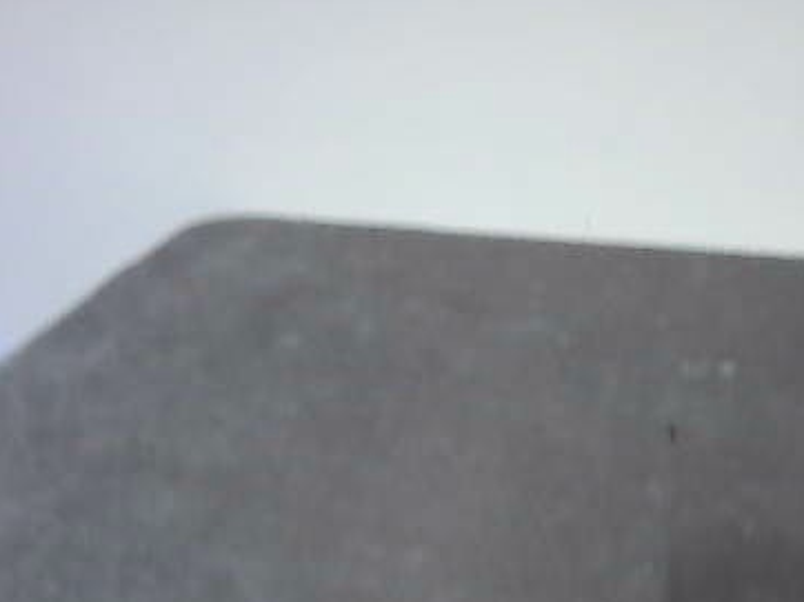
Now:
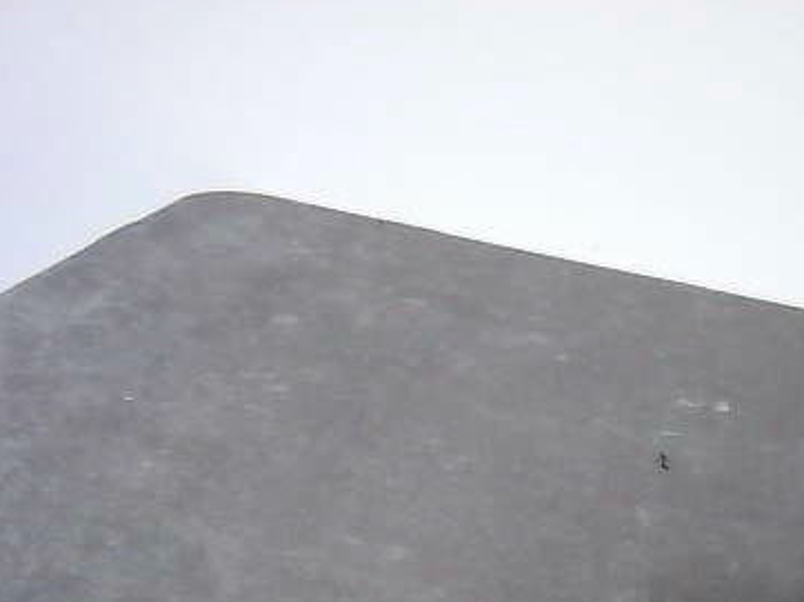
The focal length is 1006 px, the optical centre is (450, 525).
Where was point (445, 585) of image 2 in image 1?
[466, 582]
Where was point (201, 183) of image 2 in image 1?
[195, 210]
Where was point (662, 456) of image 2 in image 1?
[671, 427]
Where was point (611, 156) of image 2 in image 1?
[592, 133]
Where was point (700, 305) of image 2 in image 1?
[698, 268]
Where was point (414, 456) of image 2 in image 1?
[425, 459]
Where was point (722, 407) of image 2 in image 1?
[728, 370]
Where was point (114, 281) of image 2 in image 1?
[121, 323]
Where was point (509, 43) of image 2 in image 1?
[477, 35]
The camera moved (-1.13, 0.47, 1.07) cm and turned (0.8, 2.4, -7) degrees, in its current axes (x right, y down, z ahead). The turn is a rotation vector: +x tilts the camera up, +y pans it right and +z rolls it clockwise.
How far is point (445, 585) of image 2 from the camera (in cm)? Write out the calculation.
Match in image 1: (466, 582)
Lens distortion: small
With the camera's turn undone = (466, 582) rotated by (-0.8, -2.4, 7) degrees = (416, 595)
Disparity in x = 416 - 445 = -29 px
Pixels from centre = 416 - 450 = -34 px
Depth = (focal length * move right - pixels from centre * move ahead) / disparity = (1006 * (-1.13) - (-34) * 1.07) / (-29) = (-1136.78 - (-36.38)) / (-29) = -1100.4 / (-29) = 37.9 cm
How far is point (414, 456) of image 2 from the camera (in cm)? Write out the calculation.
Match in image 1: (425, 459)
Lens distortion: small
With the camera's turn undone = (425, 459) rotated by (-0.8, -2.4, 7) degrees = (390, 468)
Disparity in x = 390 - 414 = -24 px
Pixels from centre = 390 - 450 = -60 px
Depth = (focal length * move right - pixels from centre * move ahead) / disparity = (1006 * (-1.13) - (-60) * 1.07) / (-24) = (-1136.78 - (-64.2)) / (-24) = -1072.58 / (-24) = 44.7 cm
